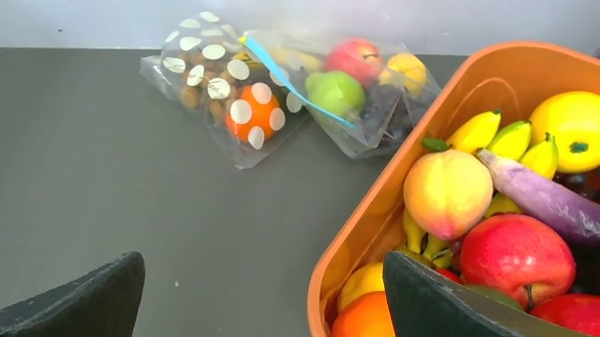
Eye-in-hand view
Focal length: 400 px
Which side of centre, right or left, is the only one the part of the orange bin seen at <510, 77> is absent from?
left
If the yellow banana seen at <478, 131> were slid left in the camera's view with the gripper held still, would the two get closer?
yes
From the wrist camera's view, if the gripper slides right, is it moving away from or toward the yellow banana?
toward
